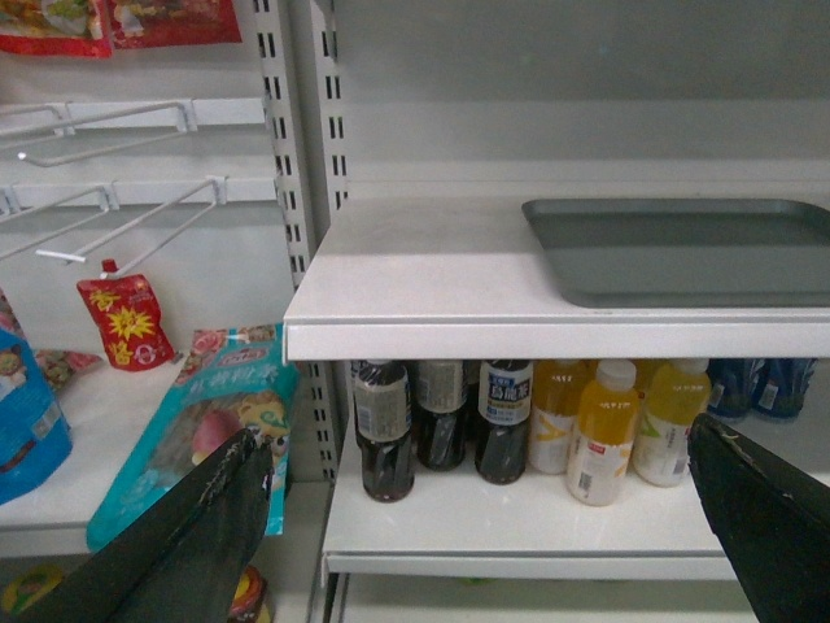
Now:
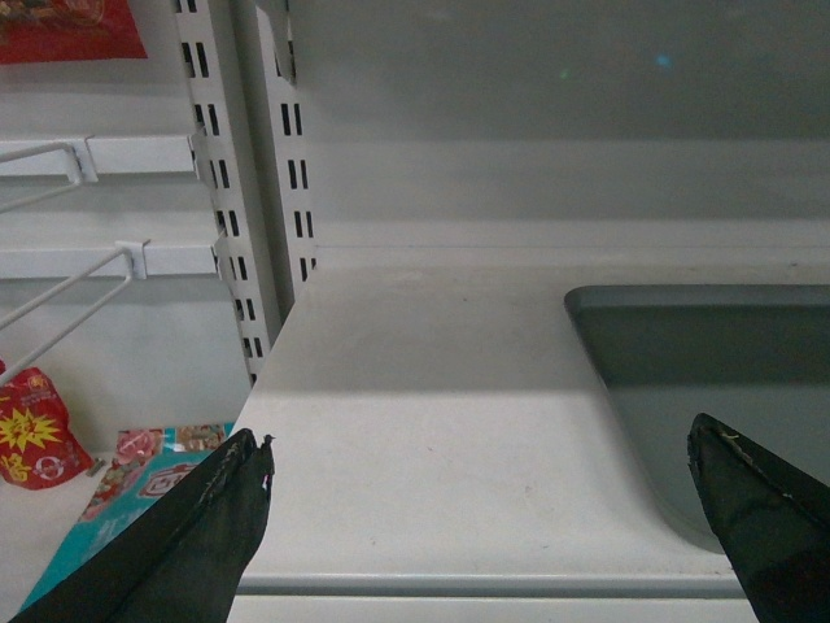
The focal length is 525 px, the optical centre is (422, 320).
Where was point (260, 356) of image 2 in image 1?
[302, 270]
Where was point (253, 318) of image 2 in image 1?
[298, 240]
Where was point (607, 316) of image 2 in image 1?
[553, 218]
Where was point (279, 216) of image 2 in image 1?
[320, 161]
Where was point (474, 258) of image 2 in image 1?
[463, 191]
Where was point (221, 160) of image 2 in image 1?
[281, 117]
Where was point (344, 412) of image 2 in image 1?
[375, 262]
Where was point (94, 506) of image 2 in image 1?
[182, 377]
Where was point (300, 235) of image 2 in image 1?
[336, 174]
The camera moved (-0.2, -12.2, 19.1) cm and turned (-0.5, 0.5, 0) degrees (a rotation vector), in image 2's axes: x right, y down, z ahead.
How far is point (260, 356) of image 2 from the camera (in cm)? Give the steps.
Match in image 1: (302, 270)
Lens distortion: small
Without the rotation = (302, 270) rotated by (0.5, -0.5, 0) degrees = (297, 265)
Disparity in y = 265 − 356 = -91 px
Pixels from centre = 265 − 320 = -55 px
Depth = (focal length × move down − pixels from centre × move ahead) / disparity = (525 × (-12.2) − (-55) × 19.1) / (-91) = (-6405 − (-1050.5)) / (-91) = -5354.5 / (-91) = 58.8 cm
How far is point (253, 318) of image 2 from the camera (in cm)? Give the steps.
Match in image 1: (298, 240)
Lens distortion: small
Without the rotation = (298, 240) rotated by (0.5, -0.5, 0) degrees = (293, 235)
Disparity in y = 235 − 318 = -83 px
Pixels from centre = 235 − 320 = -85 px
Depth = (focal length × move down − pixels from centre × move ahead) / disparity = (525 × (-12.2) − (-85) × 19.1) / (-83) = (-6405 − (-1623.5)) / (-83) = -4781.5 / (-83) = 57.6 cm
